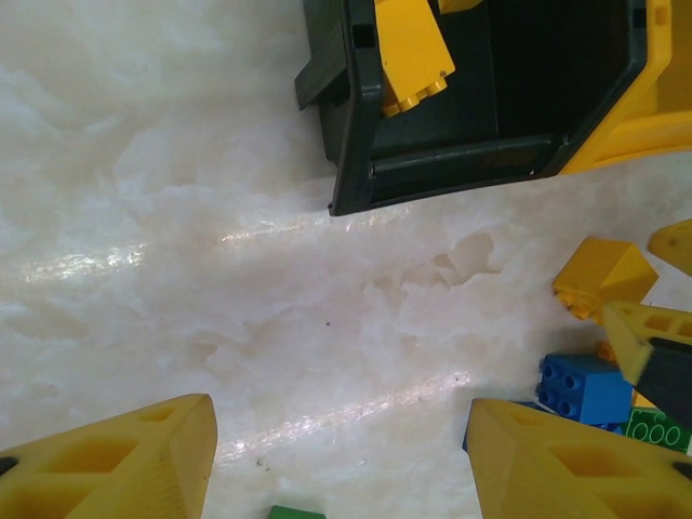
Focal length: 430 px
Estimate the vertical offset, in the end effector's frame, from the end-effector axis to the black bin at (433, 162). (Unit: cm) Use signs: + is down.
-3.1
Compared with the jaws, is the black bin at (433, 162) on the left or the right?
right
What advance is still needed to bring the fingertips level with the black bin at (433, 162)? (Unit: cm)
11.0
